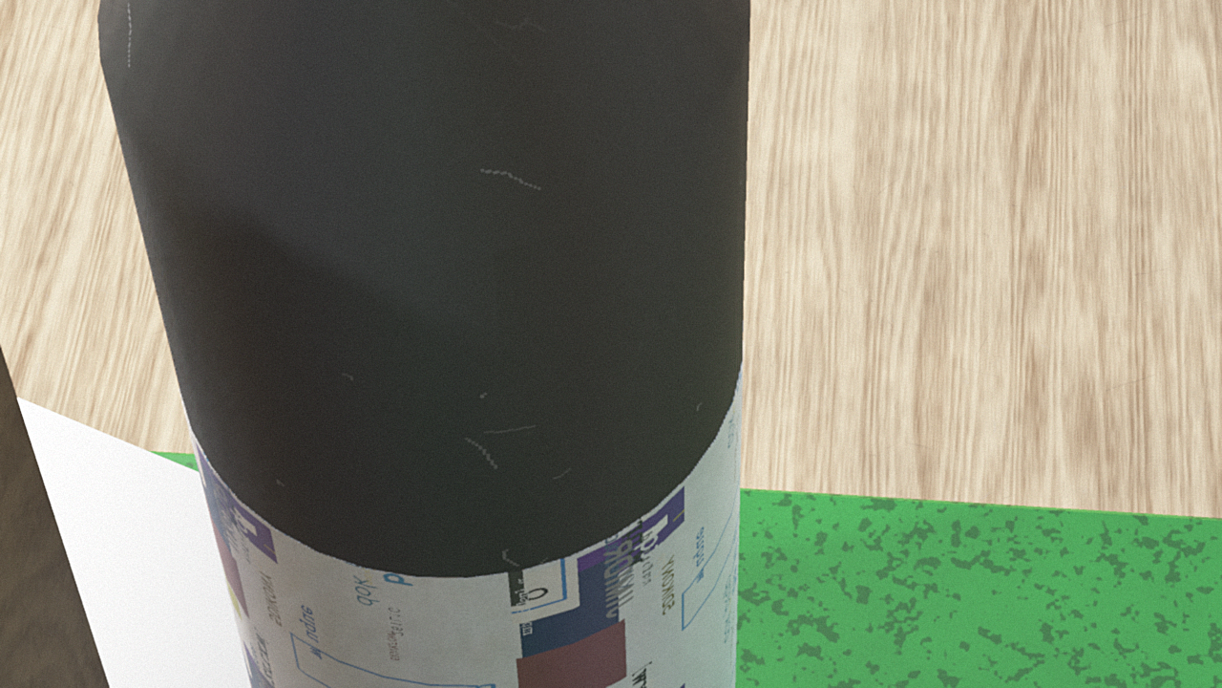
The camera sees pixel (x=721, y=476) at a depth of 471 millimetres.
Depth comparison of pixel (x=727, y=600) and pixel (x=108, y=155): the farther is pixel (x=108, y=155).
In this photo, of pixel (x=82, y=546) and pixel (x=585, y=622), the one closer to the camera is pixel (x=585, y=622).
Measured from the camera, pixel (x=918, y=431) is 1567 millimetres away.
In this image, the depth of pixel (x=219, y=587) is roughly 626 millimetres.
